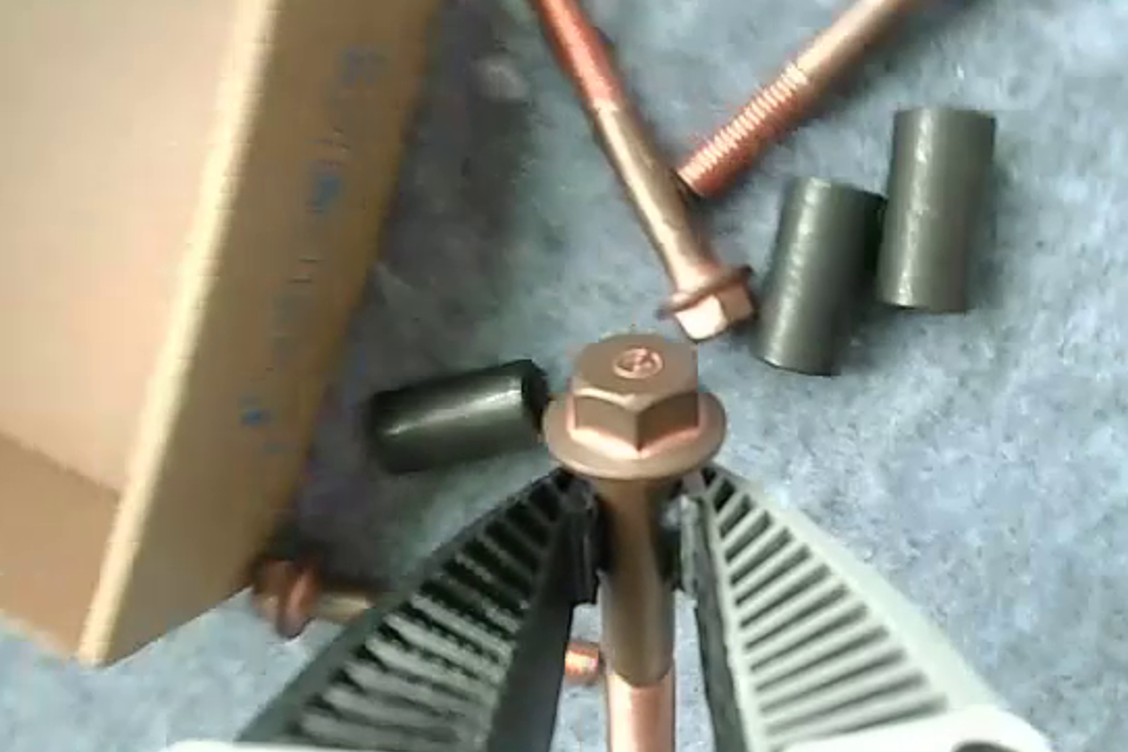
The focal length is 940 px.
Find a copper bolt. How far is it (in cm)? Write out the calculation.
Position in the image: (709, 302)
Edges: (545, 31), (726, 326)
Apparent size = √((726 − 545)² + (326 − 31)²) = 346 px
Actual size ≈ 6.5 cm
Distance = focal length × actual size ÷ apparent size = 940 × 6.5 ÷ 346 = 17.7 cm
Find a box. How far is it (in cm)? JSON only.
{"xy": [219, 9], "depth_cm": 19.1}
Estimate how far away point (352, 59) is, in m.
0.159
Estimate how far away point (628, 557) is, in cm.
12.5
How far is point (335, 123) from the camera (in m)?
0.161
